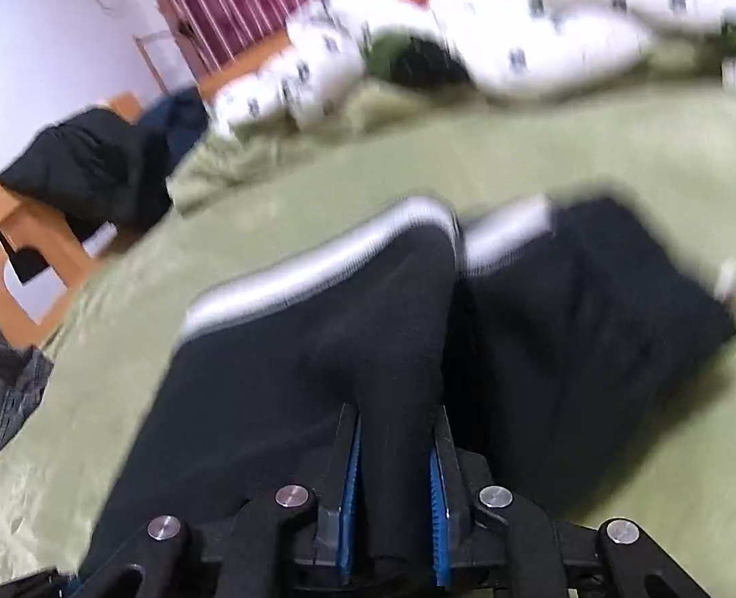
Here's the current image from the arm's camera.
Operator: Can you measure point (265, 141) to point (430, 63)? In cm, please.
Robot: 35.6 cm
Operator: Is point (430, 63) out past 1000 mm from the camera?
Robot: nope
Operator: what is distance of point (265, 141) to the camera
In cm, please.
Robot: 76.2 cm
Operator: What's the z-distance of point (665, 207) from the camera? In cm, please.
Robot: 26.1 cm
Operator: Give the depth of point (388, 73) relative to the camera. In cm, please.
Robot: 62.5 cm
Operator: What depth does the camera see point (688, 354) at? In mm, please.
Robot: 135 mm
